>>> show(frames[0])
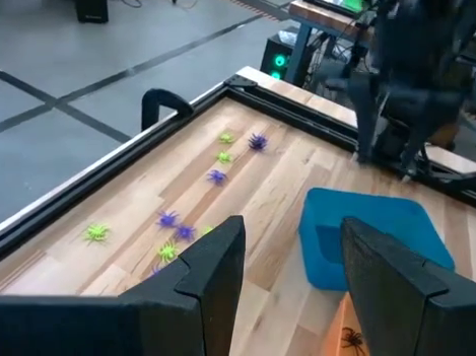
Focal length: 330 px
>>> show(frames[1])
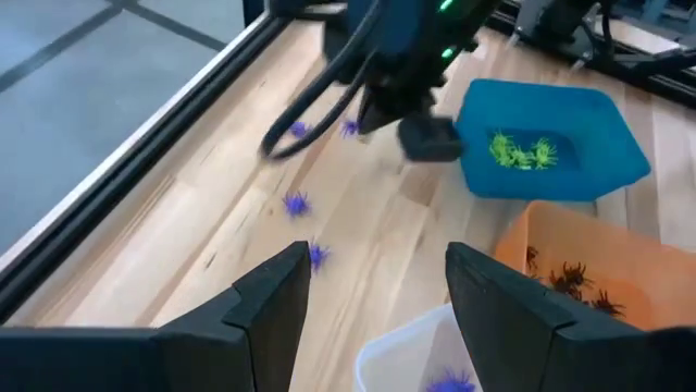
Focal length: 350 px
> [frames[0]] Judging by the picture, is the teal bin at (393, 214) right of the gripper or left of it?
right
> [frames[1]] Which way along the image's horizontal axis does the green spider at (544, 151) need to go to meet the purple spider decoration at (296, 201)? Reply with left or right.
left
